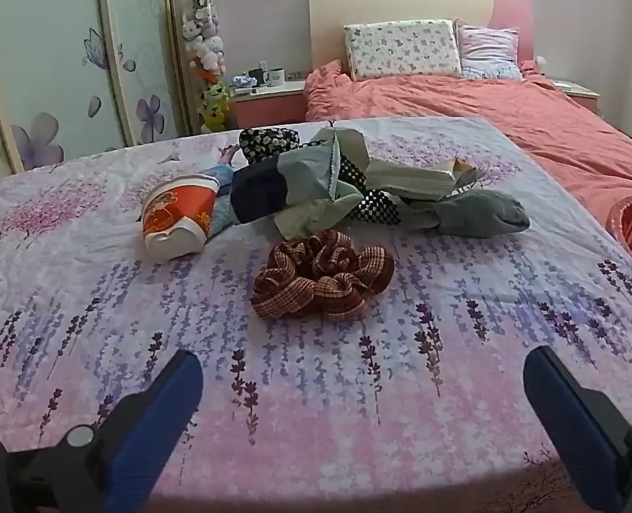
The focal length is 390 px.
How far into the scene is the surface at 315,28, counting from the camera? Report lengths in metres.
Answer: 1.94 m
What's the depth to the lavender-print cloth near 304,392? Report lengths in metres. Answer absent if you can't see it.
Answer: 0.21 m
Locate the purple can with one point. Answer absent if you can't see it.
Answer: absent
